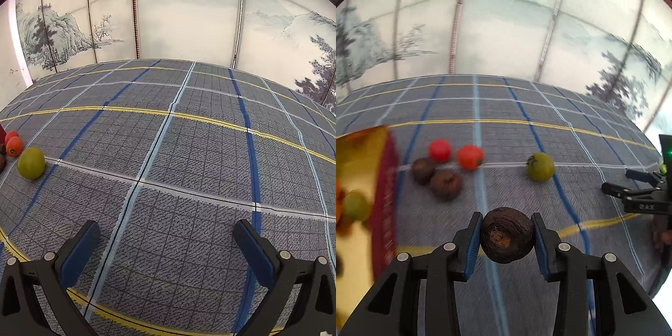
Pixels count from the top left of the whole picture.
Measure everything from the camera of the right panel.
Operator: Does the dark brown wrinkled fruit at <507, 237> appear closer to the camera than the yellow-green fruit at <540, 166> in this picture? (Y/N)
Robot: Y.
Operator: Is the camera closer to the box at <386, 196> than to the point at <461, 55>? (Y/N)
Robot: Y.
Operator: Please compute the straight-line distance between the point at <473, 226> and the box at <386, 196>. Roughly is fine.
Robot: 11 centimeters.
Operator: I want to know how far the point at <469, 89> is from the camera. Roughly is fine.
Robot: 39 centimeters.
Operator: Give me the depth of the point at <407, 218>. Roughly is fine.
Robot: 14 centimeters.
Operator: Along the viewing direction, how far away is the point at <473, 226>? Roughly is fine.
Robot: 9 centimeters.
